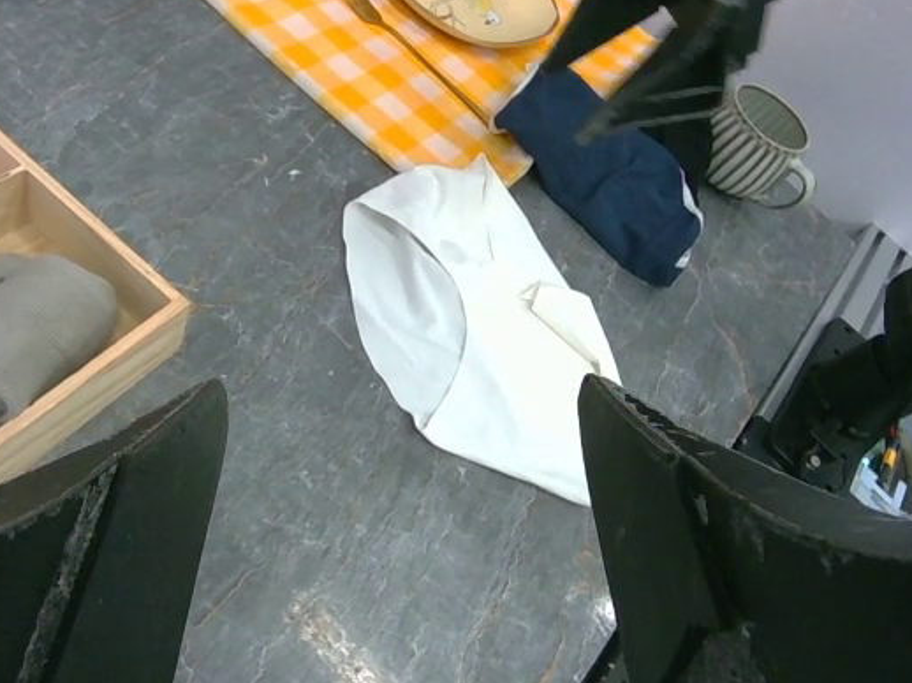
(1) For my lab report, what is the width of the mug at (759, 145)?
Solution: Roughly 3.2 inches.
